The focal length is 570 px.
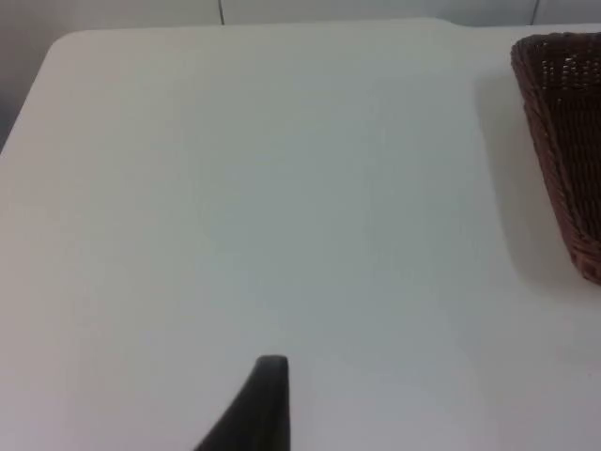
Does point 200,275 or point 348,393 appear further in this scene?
point 200,275

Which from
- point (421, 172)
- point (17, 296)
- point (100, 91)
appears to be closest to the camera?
point (17, 296)

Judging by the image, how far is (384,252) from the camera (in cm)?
50.0

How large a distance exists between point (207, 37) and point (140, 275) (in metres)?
0.371

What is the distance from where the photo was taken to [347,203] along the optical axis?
0.539 meters

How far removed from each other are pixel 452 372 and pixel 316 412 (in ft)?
0.343

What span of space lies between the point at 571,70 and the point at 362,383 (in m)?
0.403

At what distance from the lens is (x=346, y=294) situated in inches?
18.63

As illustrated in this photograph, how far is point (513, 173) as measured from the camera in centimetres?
55.9

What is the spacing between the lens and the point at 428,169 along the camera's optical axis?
22.24 inches

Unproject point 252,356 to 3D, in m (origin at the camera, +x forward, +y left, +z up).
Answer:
(0.439, 0.040, -0.092)

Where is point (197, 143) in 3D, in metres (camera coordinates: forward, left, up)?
(0.599, 0.111, 0.096)

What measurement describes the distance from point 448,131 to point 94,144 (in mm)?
368

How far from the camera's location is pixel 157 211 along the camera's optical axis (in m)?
0.538

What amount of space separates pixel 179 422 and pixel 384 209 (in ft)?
0.842

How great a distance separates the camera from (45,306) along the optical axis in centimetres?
47.2

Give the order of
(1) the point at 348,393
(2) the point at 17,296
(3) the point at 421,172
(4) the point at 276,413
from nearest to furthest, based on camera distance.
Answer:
(4) the point at 276,413, (1) the point at 348,393, (2) the point at 17,296, (3) the point at 421,172

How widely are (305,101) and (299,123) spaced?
4.0 cm

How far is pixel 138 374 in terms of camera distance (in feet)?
1.415

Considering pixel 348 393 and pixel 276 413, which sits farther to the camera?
pixel 348 393

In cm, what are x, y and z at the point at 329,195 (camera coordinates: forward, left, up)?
(54.6, -2.4, 3.8)

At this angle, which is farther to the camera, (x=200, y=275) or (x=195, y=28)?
(x=195, y=28)

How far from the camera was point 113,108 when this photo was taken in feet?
2.098
